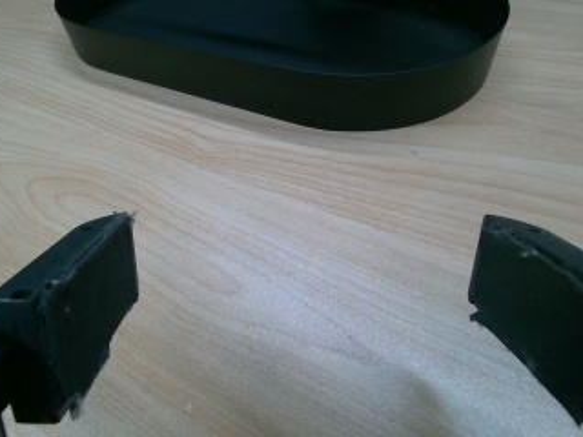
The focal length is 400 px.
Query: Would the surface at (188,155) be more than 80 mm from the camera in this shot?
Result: Yes
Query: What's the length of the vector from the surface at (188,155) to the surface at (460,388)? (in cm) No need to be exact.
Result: About 15 cm.
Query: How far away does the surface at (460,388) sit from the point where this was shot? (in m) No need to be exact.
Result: Its depth is about 0.12 m.
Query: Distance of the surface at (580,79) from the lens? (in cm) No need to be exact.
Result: Its depth is about 21 cm.
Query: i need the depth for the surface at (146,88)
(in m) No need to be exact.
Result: Somewhere near 0.23 m.
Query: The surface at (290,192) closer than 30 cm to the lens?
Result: Yes
